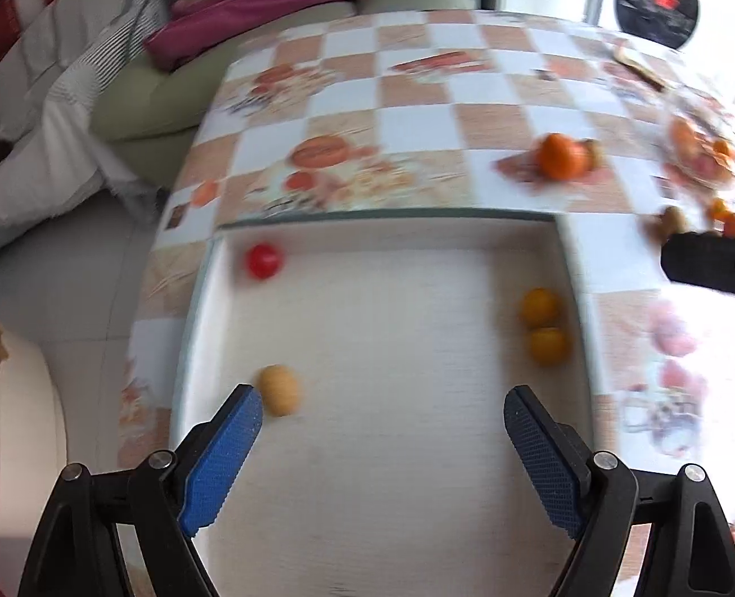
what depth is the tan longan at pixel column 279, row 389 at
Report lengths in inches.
~6.4 in

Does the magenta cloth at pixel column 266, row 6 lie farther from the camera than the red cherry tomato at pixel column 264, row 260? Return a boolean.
True

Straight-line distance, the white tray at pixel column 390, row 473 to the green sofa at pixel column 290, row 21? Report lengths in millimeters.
~838 mm

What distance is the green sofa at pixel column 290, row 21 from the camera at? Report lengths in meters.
~0.576 m

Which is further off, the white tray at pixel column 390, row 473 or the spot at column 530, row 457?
The white tray at pixel column 390, row 473

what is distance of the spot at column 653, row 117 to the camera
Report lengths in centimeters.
~24.2 cm

